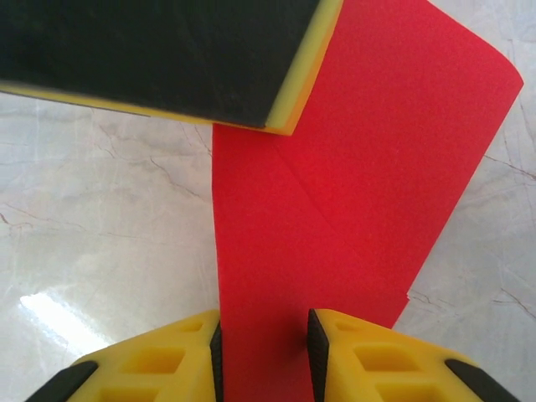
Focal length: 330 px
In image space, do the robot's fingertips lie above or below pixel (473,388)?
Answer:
Above.
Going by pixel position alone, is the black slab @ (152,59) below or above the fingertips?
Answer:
Above.
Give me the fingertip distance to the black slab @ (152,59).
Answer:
Roughly 7.8 centimeters.
